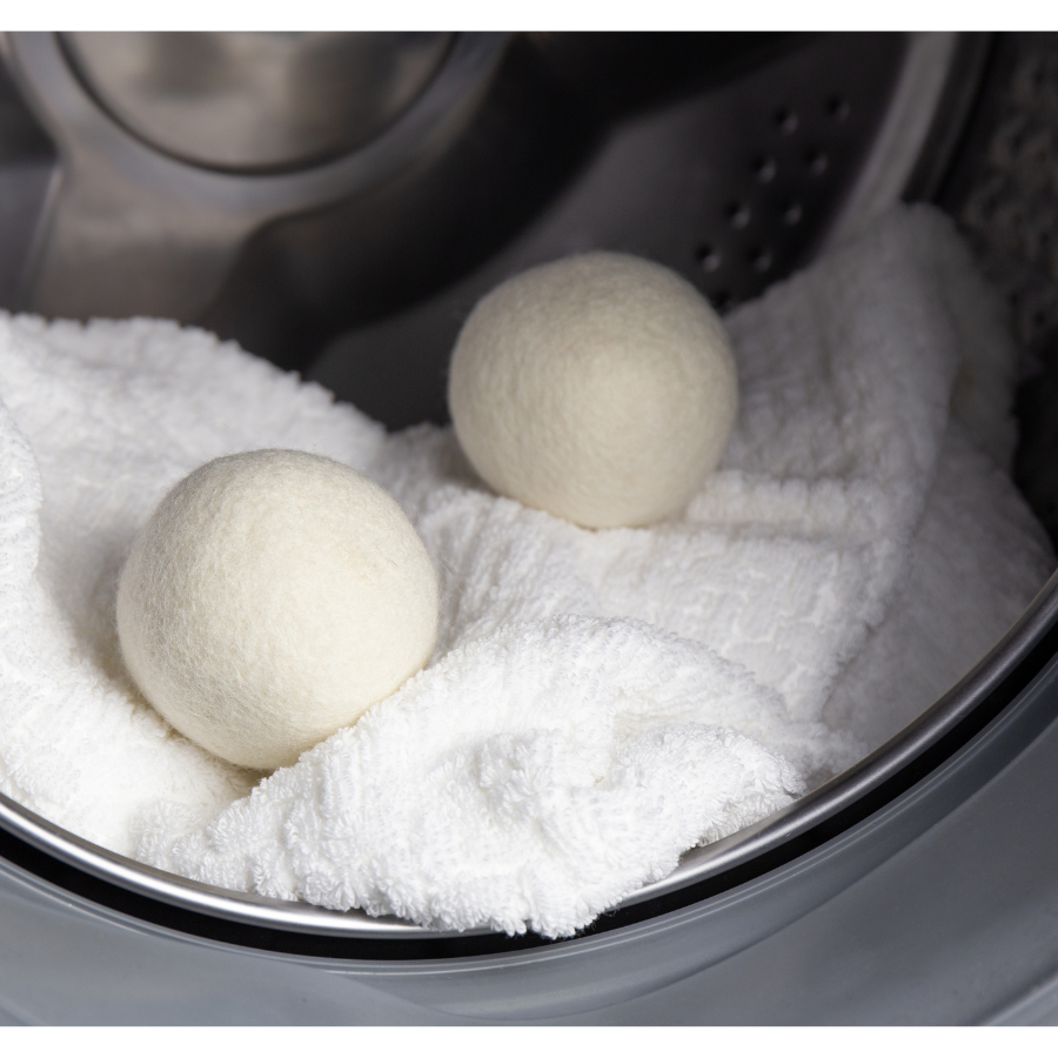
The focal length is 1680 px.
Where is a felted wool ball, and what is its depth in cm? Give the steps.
Location: (275, 603)
Edges: (139, 685), (409, 523)
Size in pixels = √((409 - 139)² + (685 - 523)²) = 315 px
Physical size ≈ 6.9 cm
Distance from the camera = focal length · physical size / size in pixels = 1680 · 6.9 / 315 = 36.8 cm
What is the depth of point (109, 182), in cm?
52.2
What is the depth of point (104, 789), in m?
0.379
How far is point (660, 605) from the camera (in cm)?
42.5
